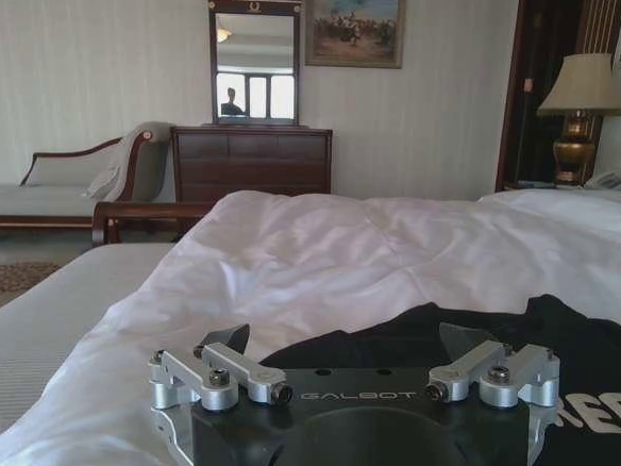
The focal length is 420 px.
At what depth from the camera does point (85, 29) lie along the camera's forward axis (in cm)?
324.2

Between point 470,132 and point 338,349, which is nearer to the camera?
point 338,349

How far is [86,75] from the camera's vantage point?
3320 mm

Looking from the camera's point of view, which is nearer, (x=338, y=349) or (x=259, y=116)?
(x=338, y=349)

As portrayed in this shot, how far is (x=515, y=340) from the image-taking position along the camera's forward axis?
536mm

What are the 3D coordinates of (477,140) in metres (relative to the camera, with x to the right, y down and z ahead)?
(1.488, -0.817, 3.674)

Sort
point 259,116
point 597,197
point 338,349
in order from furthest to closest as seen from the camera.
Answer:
point 259,116
point 597,197
point 338,349

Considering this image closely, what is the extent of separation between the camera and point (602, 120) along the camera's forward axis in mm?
2487

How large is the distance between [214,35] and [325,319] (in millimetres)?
3206

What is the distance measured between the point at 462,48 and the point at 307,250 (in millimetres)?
3267

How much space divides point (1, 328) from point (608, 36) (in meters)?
3.173

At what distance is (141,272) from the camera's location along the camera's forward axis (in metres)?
1.289

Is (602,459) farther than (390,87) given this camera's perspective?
No

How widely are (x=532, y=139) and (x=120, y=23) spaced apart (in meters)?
3.477

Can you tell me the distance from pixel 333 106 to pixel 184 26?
131.8 centimetres

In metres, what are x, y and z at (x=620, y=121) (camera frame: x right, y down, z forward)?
(1.785, -0.640, 2.345)

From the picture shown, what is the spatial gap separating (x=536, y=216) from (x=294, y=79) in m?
2.511

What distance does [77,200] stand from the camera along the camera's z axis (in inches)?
111.84

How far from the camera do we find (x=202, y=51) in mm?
3339

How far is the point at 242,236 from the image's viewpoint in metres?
1.010

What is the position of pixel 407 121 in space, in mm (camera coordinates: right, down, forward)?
(841, -958, 3593)

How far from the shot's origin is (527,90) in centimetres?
344.8

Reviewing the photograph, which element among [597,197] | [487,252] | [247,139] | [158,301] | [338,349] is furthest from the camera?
[247,139]
